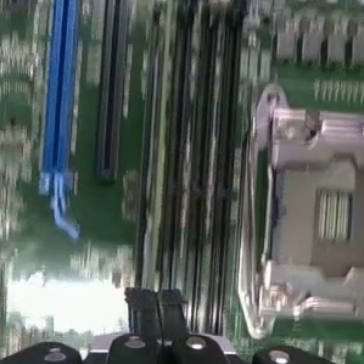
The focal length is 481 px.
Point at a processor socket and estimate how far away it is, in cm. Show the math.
Pixel: (336, 206)
Edges: (335, 317), (342, 113)
Size in the image = √((342 - 335)² + (317 - 113)²) = 204 px
Actual size ≈ 8.4 cm
Depth = focal length · actual size / size in the image = 481 · 8.4 / 204 = 19.8 cm
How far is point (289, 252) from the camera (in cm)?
19.6
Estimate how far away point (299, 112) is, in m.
0.20
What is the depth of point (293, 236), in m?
0.20
